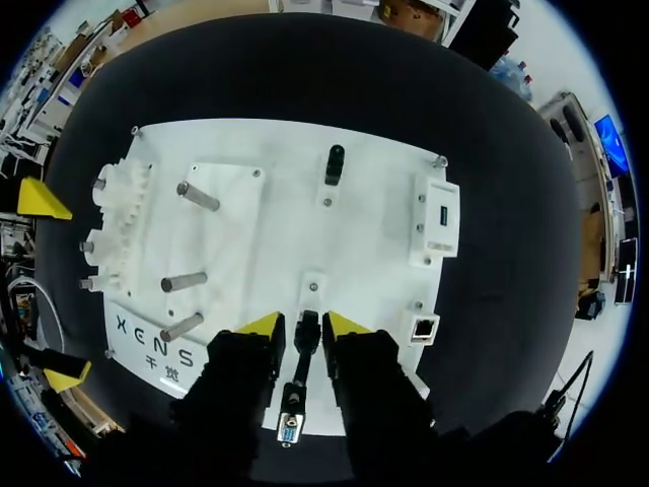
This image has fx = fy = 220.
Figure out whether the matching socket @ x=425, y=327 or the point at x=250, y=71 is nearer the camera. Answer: The matching socket @ x=425, y=327.
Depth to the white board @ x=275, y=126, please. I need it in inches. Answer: 5.7 in.
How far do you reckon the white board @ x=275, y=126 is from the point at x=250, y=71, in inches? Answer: 3.4 in.
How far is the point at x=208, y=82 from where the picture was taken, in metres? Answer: 0.157 m.
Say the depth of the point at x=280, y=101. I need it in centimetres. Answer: 15.5 cm.
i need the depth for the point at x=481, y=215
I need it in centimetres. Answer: 14.9 cm.
